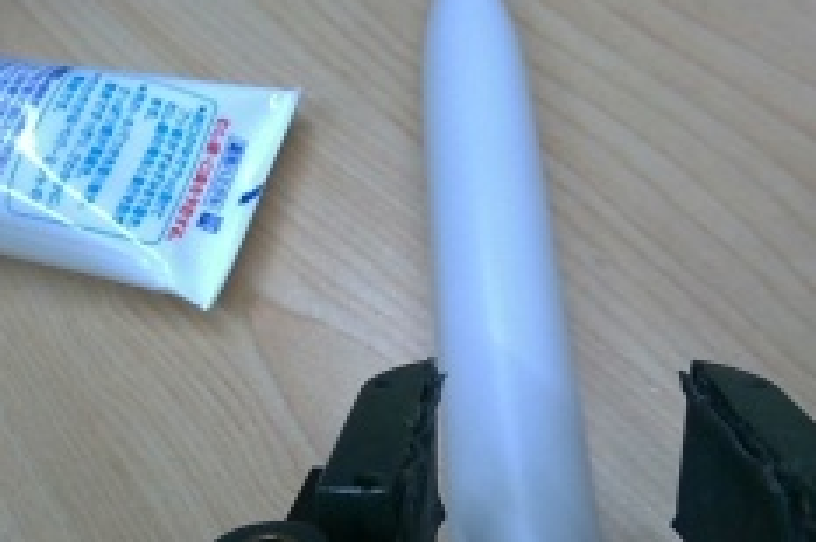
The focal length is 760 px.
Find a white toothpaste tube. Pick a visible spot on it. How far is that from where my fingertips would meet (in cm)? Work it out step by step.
Where the fingertips would meet: pixel (556, 418), depth ≈ 11.2 cm
White toothpaste tube: pixel (85, 173), depth ≈ 16.1 cm
Forward = object depth − fingertip depth = 16.1 − 11.2 = 4.9 cm
Right of the fingertips ≈ -9.6 cm
Down from the fingertips ≈ -4.9 cm
Distance = √(forward² + right² + down²) = √(4.9² + (-9.6)² + (-4.9)²) = 11.8 cm
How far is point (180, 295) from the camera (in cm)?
15.8
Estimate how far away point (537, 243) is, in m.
0.153
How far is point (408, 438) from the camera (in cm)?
8.1
